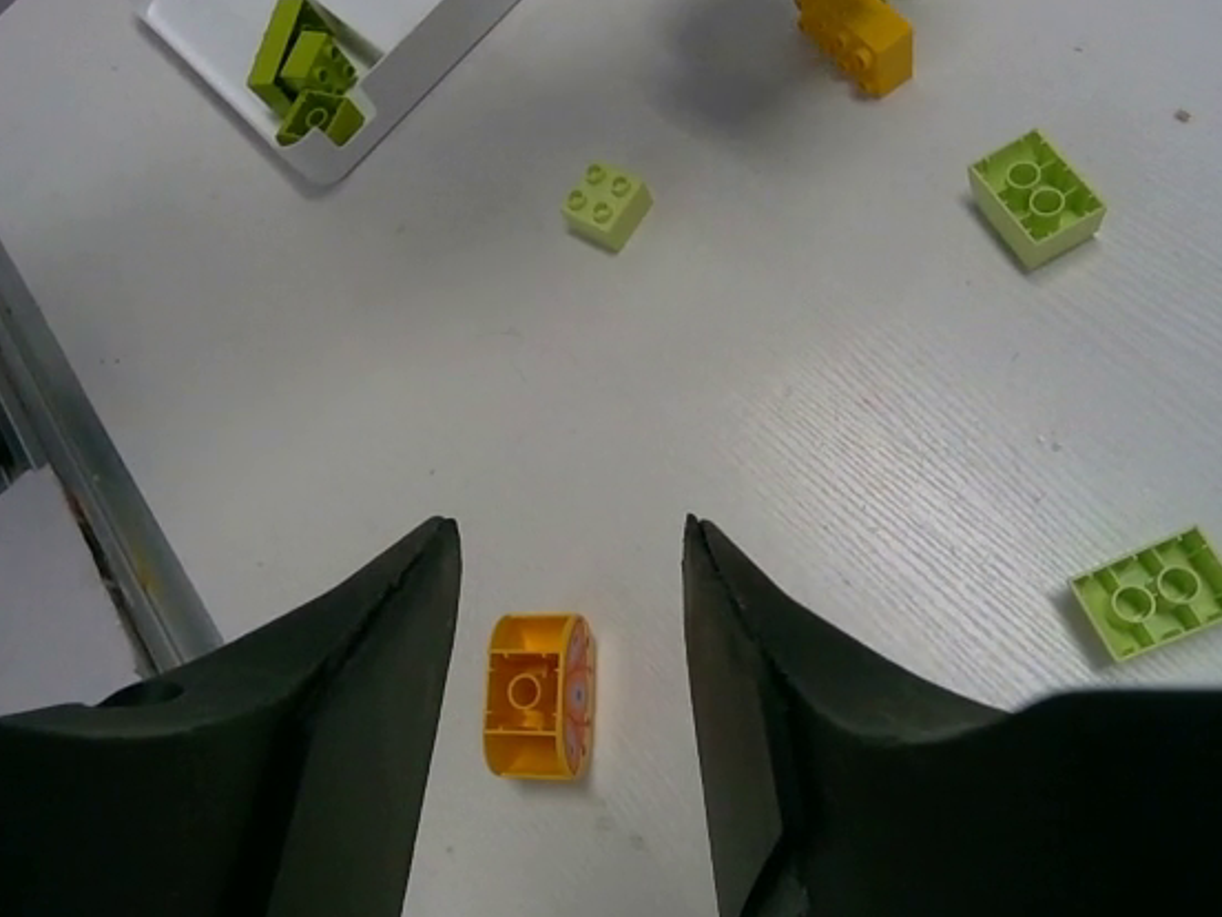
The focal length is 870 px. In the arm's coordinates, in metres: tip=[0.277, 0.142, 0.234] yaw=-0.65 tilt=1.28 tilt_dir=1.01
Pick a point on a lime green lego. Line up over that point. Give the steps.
Lime green lego: pixel (1037, 202)
Going straight down, the gripper lands at: (748, 680)
Offset right in the picture ≈ 0.134 m
Offset up in the picture ≈ 0.186 m
Picture right, in the arm's axes = (cos(yaw), sin(yaw)) = (cos(-0.65), sin(-0.65)) = (0.796, -0.605)
Picture up, in the arm's axes = (-sin(yaw), cos(yaw)) = (0.605, 0.796)
Move = offset right × picture right + offset up × picture up = 0.134 × (0.796, -0.605) + 0.186 × (0.605, 0.796) = (0.219, 0.067) m
Target = tip + move = (0.277, 0.142) + (0.219, 0.067) = (0.496, 0.209) m
Length of the move = √(0.219² + 0.067²) = 0.229 m
Lined up already (within 0.02 m)? 0.229 ≥ 0.02, so no
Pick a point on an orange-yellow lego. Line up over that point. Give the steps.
Orange-yellow lego: pixel (844, 18)
Going straight down, the gripper lands at: (748, 680)
Offset right in the picture ≈ 0.066 m
Offset up in the picture ≈ 0.289 m
Picture right, in the arm's axes = (cos(yaw), sin(yaw)) = (cos(-0.65), sin(-0.65)) = (0.796, -0.605)
Picture up, in the arm's axes = (-sin(yaw), cos(yaw)) = (0.605, 0.796)
Move = offset right × picture right + offset up × picture up = 0.066 × (0.796, -0.605) + 0.289 × (0.605, 0.796) = (0.227, 0.190) m
Target = tip + move = (0.277, 0.142) + (0.227, 0.190) = (0.504, 0.332) m
Length of the move = √(0.227² + 0.190²) = 0.296 m
Lined up already (within 0.02 m)? 0.296 ≥ 0.02, so no
